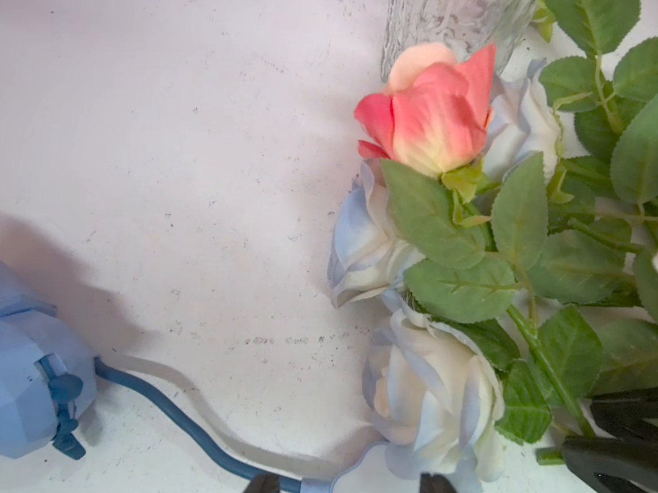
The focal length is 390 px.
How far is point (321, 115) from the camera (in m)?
0.248
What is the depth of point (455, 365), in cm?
15.0
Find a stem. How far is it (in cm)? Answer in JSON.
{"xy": [523, 323], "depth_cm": 18.1}
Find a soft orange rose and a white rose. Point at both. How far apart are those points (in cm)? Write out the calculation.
Soft orange rose: at (427, 120), depth ~ 16.1 cm
White rose: at (431, 381), depth ~ 14.7 cm
Difference across the image ~ 9.9 cm
Depth difference = 16.1 - 14.7 = 1.4 cm
Total distance = sqrt(difference across the image**2 + depth difference**2) = sqrt(9.9**2 + 1.4**2) = 10.0 cm
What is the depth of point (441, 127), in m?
0.161
